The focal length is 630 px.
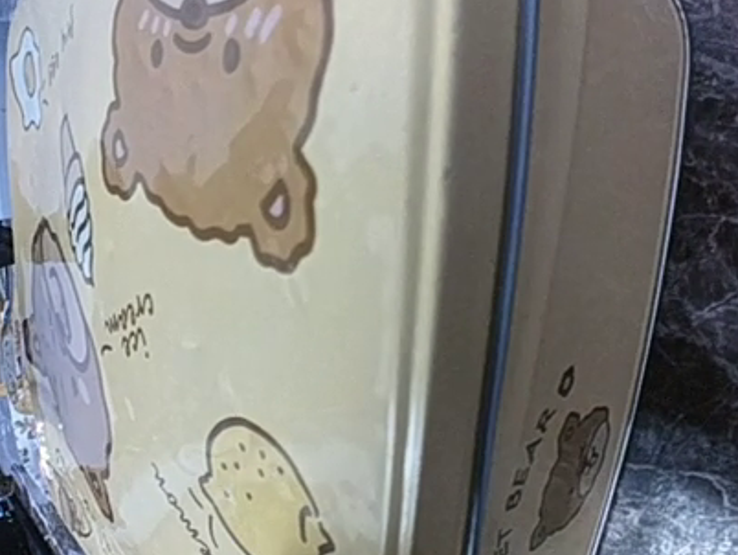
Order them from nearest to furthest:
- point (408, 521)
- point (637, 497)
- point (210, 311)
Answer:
point (408, 521) → point (210, 311) → point (637, 497)

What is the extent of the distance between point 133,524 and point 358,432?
10.0 centimetres

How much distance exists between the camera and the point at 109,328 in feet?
0.396

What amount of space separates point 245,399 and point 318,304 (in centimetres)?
2.3

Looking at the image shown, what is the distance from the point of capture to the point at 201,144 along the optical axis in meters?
0.081

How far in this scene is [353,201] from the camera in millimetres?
61

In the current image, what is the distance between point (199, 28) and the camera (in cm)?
7.8

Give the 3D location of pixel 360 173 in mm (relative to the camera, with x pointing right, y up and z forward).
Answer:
(-1, 10, 60)

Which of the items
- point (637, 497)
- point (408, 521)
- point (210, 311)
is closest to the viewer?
point (408, 521)

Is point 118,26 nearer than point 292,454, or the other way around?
point 292,454

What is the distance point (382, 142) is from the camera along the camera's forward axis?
0.187 feet

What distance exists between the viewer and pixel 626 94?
0.231ft

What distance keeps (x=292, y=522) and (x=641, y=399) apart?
0.226 feet

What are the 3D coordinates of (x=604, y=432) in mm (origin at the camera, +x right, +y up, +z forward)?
(38, -25, 95)

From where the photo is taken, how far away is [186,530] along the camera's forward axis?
11.0 centimetres

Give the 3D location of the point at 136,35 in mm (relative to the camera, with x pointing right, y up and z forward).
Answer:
(-38, 39, 93)

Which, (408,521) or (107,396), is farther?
(107,396)

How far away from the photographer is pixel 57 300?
0.152 m

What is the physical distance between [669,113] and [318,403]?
6.3 centimetres

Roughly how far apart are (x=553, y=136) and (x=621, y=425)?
0.062 metres

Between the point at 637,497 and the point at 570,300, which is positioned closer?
the point at 570,300

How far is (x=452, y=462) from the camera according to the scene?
0.209ft
